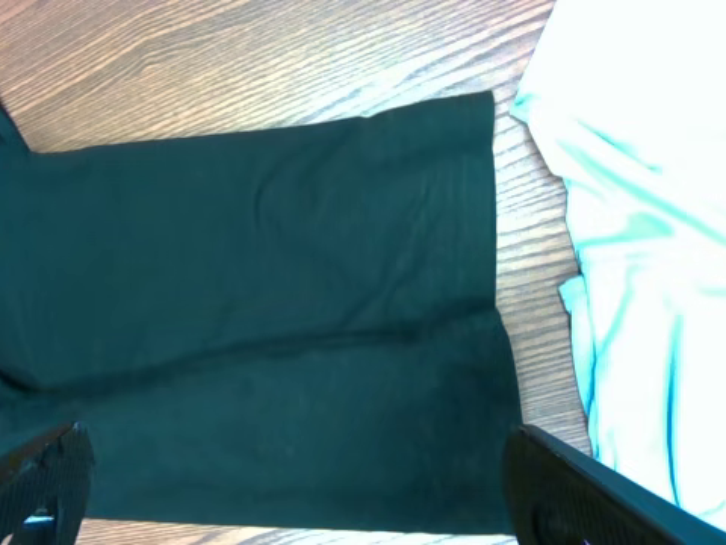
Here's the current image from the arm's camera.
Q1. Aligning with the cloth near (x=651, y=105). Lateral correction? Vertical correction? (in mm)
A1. 210 mm right, 41 mm up

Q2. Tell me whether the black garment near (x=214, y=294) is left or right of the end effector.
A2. left

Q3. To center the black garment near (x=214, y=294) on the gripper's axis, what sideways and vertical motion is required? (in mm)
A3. 64 mm left, 101 mm down

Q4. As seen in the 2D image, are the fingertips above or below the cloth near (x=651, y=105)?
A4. below

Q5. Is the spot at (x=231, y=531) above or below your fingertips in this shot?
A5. below

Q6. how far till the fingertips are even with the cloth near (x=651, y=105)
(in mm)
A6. around 233 mm

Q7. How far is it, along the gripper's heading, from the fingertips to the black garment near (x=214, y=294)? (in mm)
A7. around 262 mm

